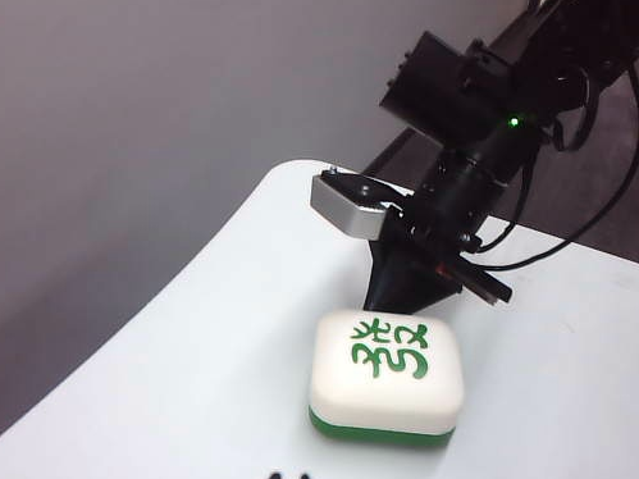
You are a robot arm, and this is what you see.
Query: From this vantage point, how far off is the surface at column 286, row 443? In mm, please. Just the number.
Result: 398
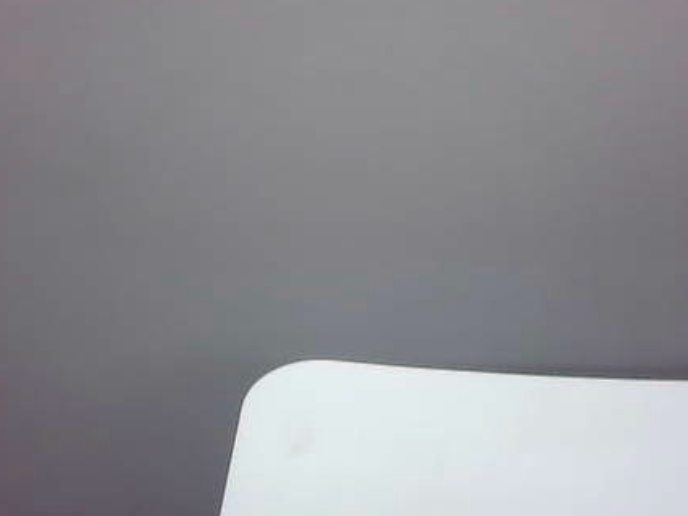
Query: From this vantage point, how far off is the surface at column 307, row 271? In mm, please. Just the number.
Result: 805
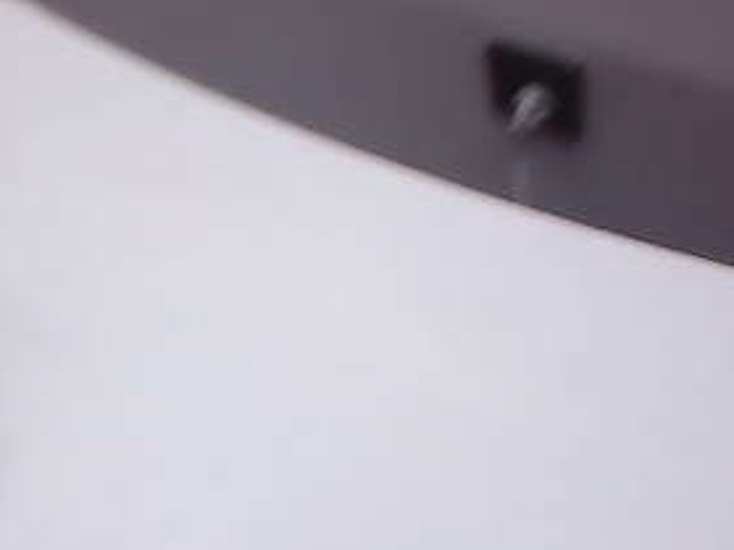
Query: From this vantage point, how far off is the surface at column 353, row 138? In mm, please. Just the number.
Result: 1219
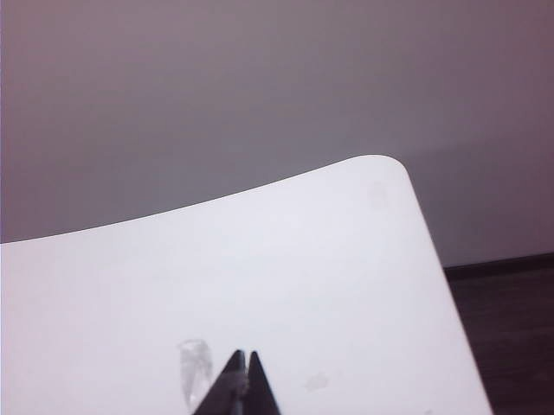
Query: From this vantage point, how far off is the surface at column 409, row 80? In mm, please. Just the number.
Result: 742
